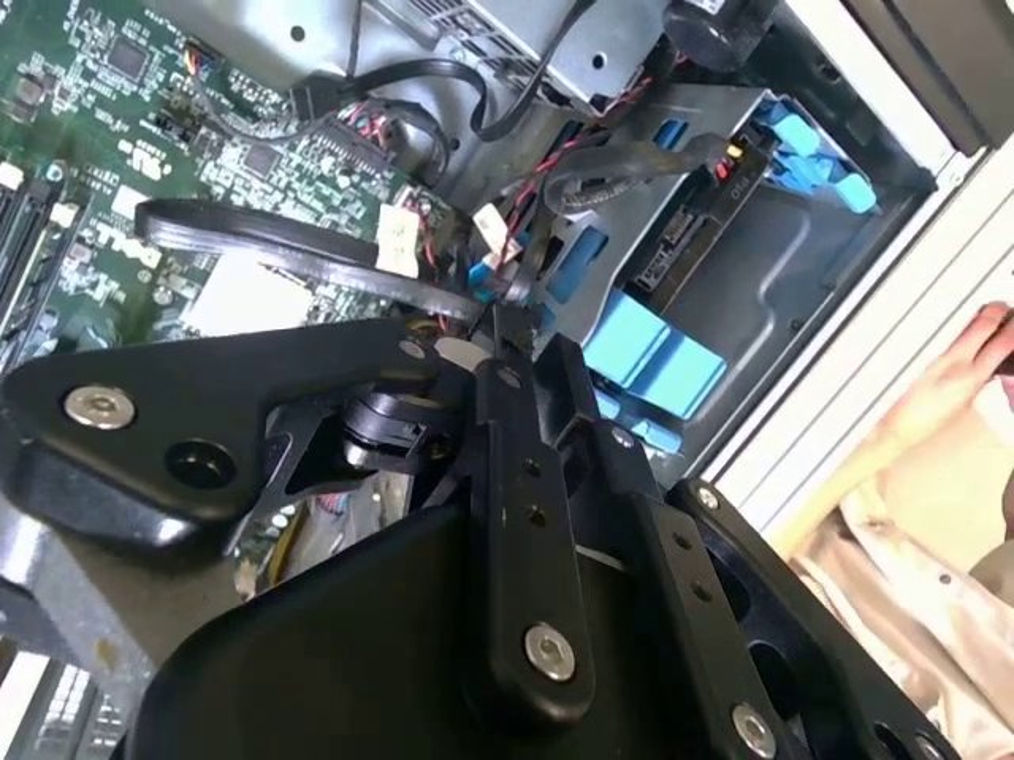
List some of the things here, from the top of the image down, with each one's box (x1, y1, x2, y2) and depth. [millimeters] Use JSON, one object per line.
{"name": "green circuit board", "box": [0, 0, 447, 359], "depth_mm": 250}
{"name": "black cable", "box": [292, 0, 597, 142], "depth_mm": 248}
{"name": "black cable", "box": [190, 76, 323, 146], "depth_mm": 263}
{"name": "black cable", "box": [366, 98, 452, 187], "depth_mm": 274}
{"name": "blue plastic latch", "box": [759, 103, 822, 157], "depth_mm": 186}
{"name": "blue plastic latch", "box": [775, 152, 837, 195], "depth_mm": 224}
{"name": "blue plastic latch", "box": [833, 173, 878, 214], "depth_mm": 198}
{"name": "black cable", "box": [502, 198, 555, 304], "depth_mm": 218}
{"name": "black cable", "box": [135, 200, 483, 323], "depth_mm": 144}
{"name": "blue plastic latch", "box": [585, 291, 669, 388], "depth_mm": 206}
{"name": "blue plastic latch", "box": [629, 329, 726, 420], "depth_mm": 220}
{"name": "blue plastic latch", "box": [594, 390, 621, 420], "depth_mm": 210}
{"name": "blue plastic latch", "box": [632, 420, 683, 454], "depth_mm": 223}

